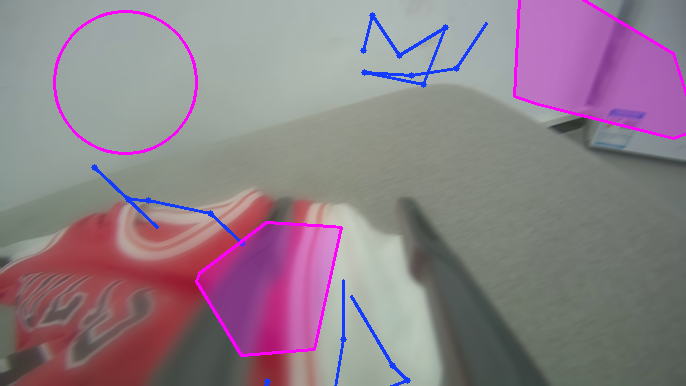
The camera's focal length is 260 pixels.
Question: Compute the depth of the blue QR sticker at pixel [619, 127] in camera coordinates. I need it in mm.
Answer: 650 mm

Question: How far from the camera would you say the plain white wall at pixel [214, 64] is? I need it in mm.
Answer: 521 mm

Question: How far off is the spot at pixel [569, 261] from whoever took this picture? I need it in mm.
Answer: 174 mm

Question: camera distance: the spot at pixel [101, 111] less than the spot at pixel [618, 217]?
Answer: no

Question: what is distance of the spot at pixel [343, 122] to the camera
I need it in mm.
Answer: 385 mm

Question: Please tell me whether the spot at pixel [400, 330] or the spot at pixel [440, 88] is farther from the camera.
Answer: the spot at pixel [440, 88]

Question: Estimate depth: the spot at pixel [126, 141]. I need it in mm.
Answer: 574 mm

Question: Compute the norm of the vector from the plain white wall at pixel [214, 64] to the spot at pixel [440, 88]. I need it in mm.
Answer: 439 mm

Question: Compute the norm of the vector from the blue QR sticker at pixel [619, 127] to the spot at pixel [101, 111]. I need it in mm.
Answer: 1246 mm

